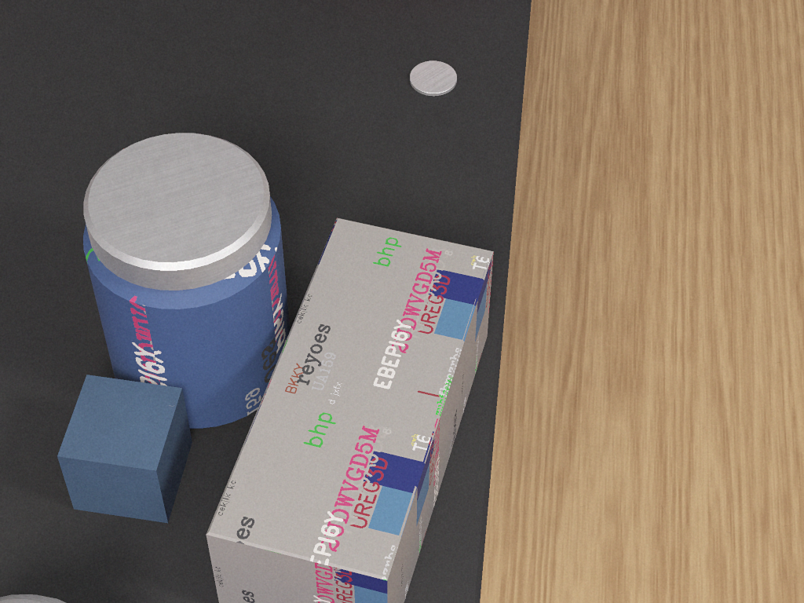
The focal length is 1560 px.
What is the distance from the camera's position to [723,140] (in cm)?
171.9

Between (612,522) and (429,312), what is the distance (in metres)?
0.87

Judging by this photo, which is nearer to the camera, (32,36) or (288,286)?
(288,286)

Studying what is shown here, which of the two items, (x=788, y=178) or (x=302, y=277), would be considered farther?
(x=788, y=178)

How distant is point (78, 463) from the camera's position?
1.864 ft

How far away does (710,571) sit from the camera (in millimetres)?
1385

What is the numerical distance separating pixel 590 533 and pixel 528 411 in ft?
0.47

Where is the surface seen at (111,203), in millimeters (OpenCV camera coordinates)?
(-104, -35, 557)

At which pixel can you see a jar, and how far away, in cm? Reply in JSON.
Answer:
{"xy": [188, 272], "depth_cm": 54.2}

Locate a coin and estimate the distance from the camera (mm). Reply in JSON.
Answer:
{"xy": [433, 78], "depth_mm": 742}

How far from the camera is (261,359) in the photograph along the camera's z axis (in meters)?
0.60

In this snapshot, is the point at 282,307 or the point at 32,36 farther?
the point at 32,36

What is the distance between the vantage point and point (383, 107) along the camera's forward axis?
73.2 cm

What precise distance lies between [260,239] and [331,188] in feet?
0.48

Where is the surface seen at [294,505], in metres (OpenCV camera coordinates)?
(-0.037, 0.070, 0.532)

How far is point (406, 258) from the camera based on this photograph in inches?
23.66

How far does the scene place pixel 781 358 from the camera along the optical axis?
153.2 centimetres

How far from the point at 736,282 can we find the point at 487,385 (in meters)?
1.01

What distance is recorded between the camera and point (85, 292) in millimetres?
662
